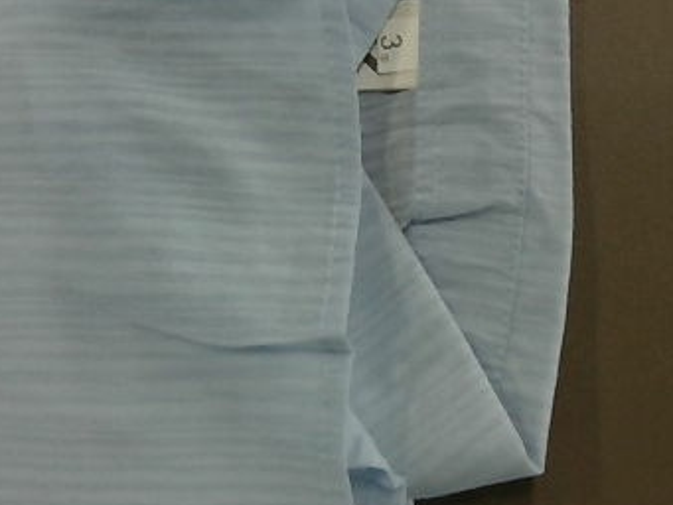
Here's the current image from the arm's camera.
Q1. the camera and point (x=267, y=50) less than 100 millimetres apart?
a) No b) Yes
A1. a) No

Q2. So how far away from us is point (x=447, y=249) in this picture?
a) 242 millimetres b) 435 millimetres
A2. a) 242 millimetres

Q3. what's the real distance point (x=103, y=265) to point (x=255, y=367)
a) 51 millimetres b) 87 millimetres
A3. a) 51 millimetres

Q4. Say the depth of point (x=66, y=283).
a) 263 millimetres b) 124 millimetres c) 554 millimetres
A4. a) 263 millimetres

